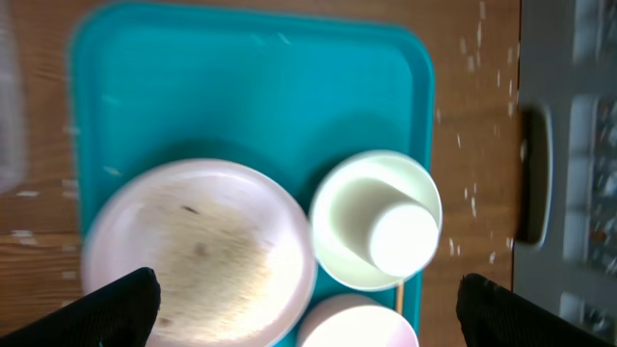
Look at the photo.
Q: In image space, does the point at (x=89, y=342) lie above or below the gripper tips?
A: below
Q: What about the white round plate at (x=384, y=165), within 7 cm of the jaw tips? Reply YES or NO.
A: NO
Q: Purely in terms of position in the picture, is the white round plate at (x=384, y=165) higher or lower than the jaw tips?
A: higher
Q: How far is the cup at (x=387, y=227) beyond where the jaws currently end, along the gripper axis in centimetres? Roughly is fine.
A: 11 cm
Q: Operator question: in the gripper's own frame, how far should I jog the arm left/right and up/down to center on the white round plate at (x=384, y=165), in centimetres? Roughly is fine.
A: right 6 cm / down 4 cm
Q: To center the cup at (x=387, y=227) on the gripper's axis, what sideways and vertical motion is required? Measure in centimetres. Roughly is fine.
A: right 6 cm / down 6 cm
